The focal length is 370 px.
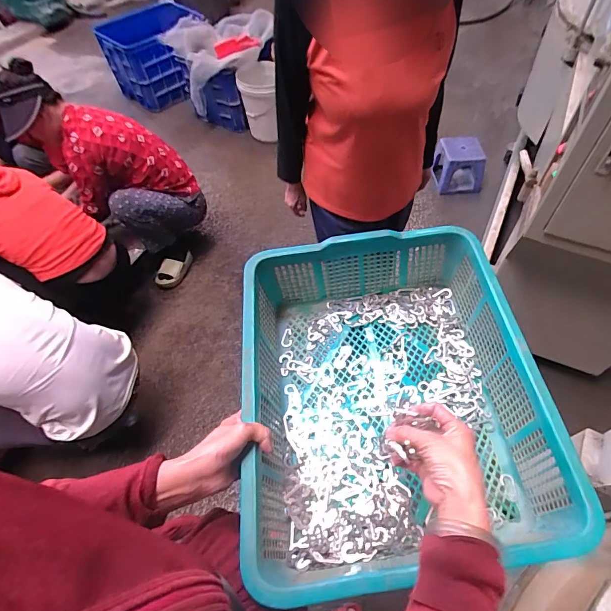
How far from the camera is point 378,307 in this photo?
66.0 cm

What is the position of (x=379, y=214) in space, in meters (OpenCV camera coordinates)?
(0.223, -0.257, 1.083)

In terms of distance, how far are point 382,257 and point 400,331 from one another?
130 millimetres

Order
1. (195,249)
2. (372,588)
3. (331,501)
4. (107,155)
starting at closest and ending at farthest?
(372,588), (331,501), (107,155), (195,249)

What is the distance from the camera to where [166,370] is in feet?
5.406

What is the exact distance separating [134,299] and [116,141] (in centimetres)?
66.9

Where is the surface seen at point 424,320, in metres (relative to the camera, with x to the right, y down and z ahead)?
(0.214, 0.029, 0.629)

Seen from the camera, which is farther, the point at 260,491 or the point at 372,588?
the point at 260,491

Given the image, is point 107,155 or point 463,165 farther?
point 463,165

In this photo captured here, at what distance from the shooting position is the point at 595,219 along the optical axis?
816mm

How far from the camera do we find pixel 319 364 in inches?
24.33

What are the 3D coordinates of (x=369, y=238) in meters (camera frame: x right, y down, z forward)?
(0.107, -0.104, 0.600)

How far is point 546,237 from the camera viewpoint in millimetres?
911

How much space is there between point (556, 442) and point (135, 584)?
1.405 feet

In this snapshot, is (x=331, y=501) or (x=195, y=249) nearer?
(x=331, y=501)

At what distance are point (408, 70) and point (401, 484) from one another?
0.801 metres

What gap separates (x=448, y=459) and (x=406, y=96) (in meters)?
0.806

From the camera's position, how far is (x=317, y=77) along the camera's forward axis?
2.747ft

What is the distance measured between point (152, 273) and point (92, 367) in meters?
0.808

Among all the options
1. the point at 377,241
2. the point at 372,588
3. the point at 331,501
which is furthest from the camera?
the point at 377,241

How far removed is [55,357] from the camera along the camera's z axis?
1.104 metres

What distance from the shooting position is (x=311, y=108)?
1.047m

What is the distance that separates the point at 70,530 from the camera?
0.228m
